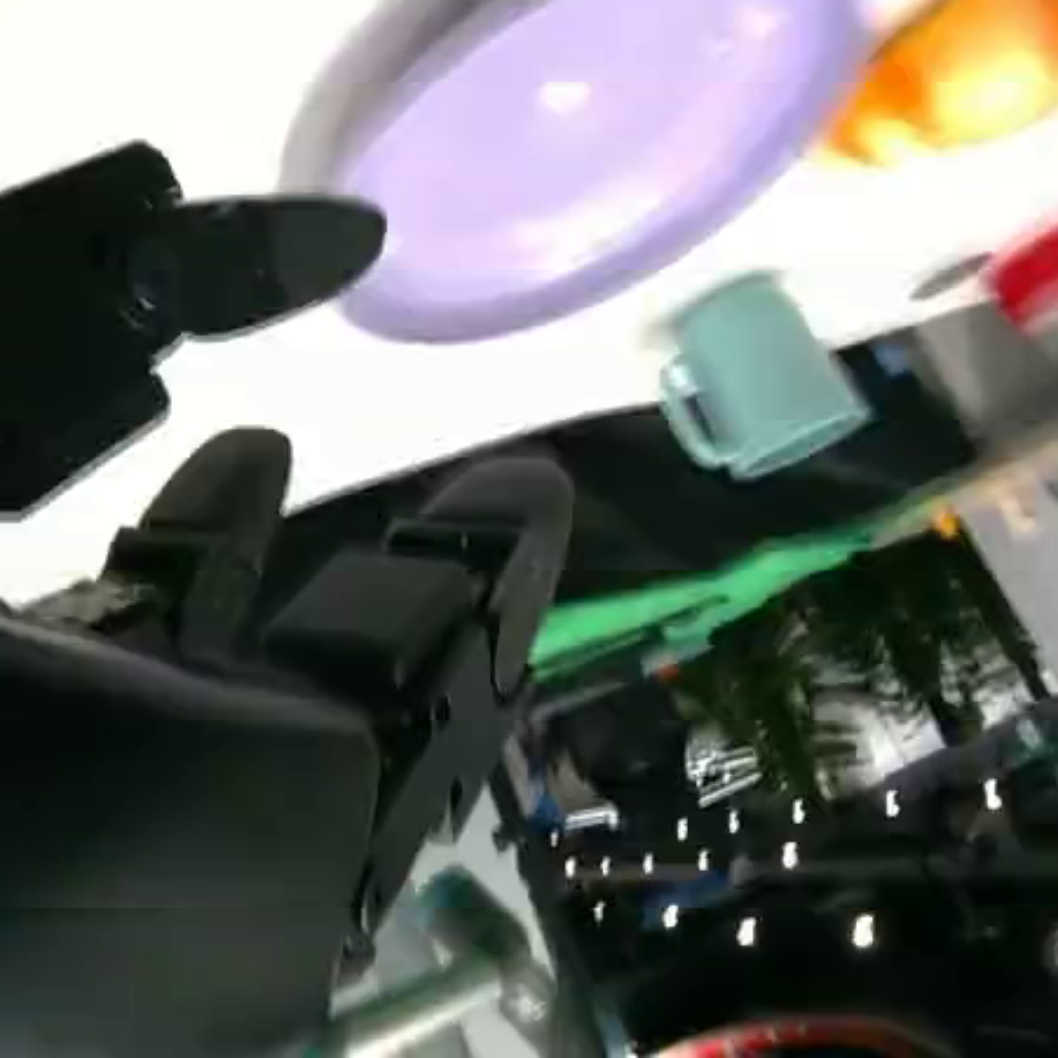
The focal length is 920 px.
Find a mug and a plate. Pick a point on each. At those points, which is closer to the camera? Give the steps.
Mug: pixel (749, 381), depth ≈ 51.1 cm
Plate: pixel (608, 130), depth ≈ 33.3 cm
Depths: 33.3 < 51.1
Closer to the camera: plate
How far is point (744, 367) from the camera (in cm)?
51.4
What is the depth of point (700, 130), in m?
0.347
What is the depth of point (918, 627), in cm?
420.4
